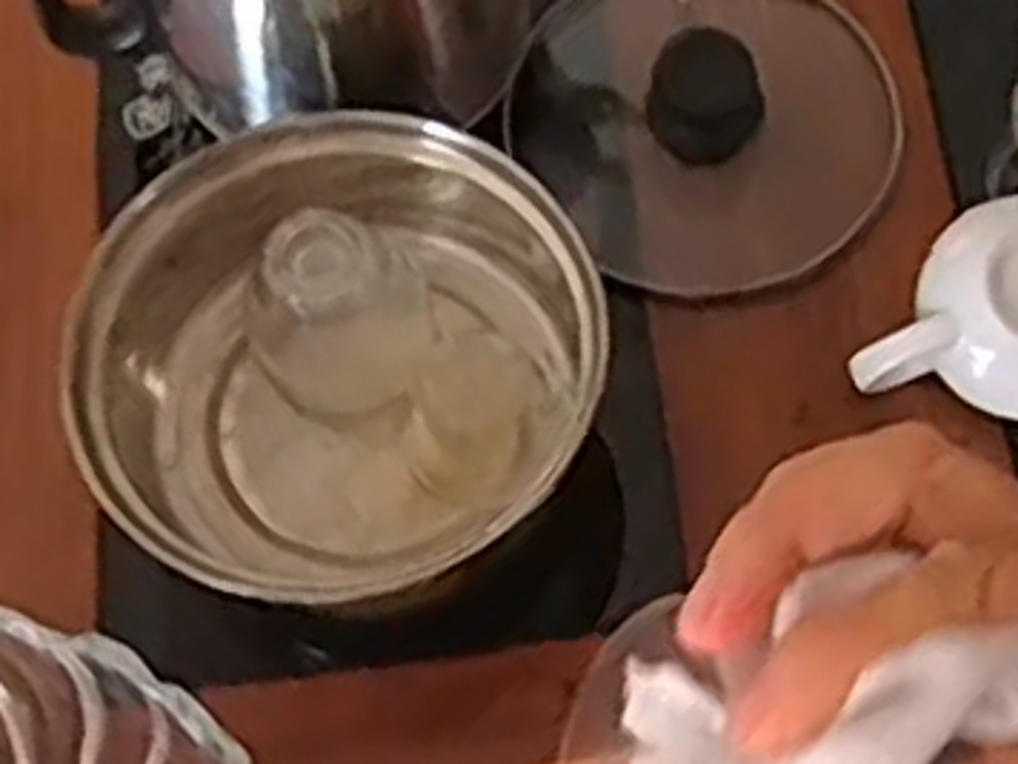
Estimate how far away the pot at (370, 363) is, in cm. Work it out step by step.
Edge pixels: (60, 359), (610, 359)
Real size ~ 18.5 cm
Size in pixels = 610 - 60 = 550 px
Focal length ~ 1610 px
Distance = focal length * real size / size in pixels = 1610 * 18.5 / 550 = 54.2 cm
